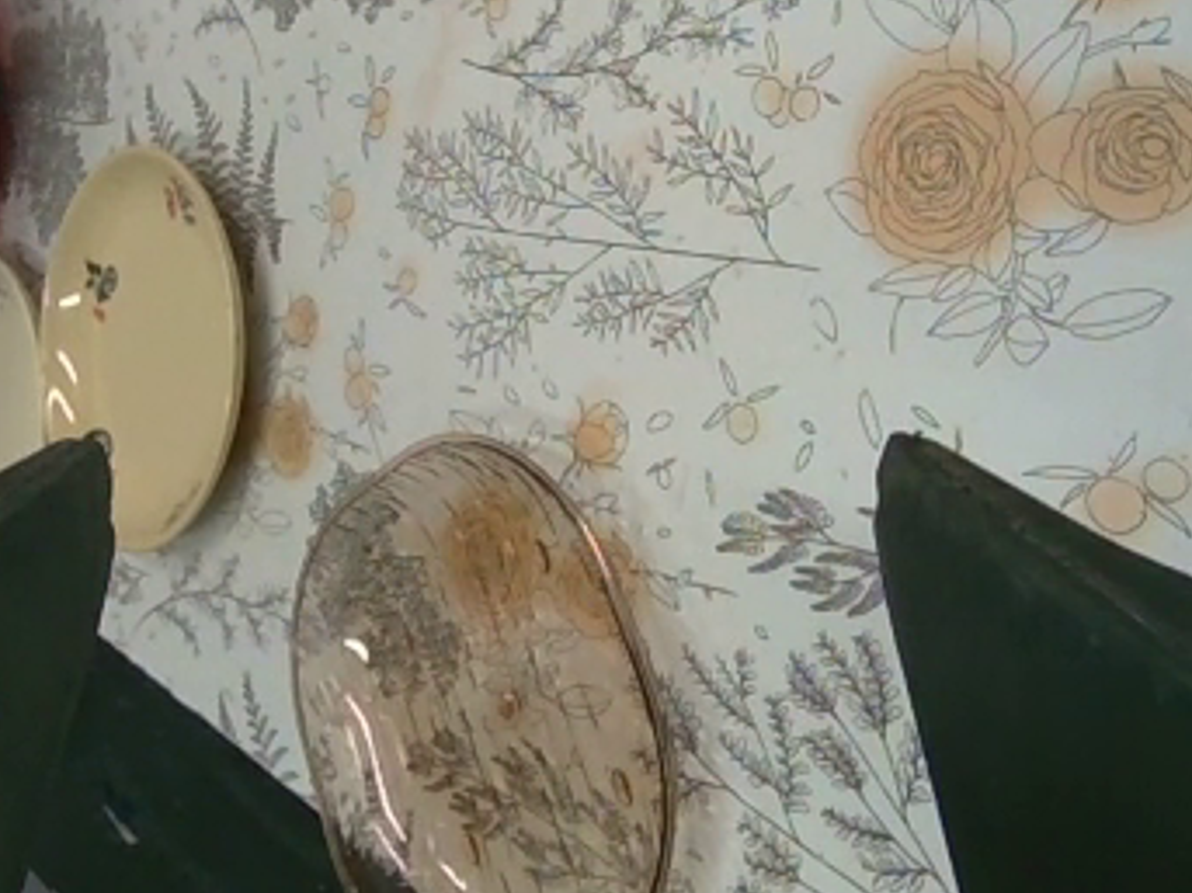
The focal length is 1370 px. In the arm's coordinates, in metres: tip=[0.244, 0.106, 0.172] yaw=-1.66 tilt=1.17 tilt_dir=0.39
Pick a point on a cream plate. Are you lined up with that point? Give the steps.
Cream plate: at (144, 283)
Spot straight below the gripper: (1123, 438)
Error right in the picture ≈ -0.375 m
Error up in the picture ≈ 0.052 m
Picture right, in the arm's axes = (cos(yaw), sin(yaw)) = (cos(-1.66), sin(-1.66)) = (-0.089, -0.996)
Picture up, in the arm's axes = (-sin(yaw), cos(yaw)) = (0.996, -0.089)
Move = error right · picture right + error up · picture up = -0.375 · (-0.089, -0.996) + 0.052 · (0.996, -0.089) = (0.085, 0.369) m
Target = tip + move = (0.244, 0.106) + (0.085, 0.369) = (0.329, 0.475) m
Distance to move = √(0.085² + 0.369²) = 0.379 m
Lined up (within 0.02 m)? 0.379 ≥ 0.02, so no
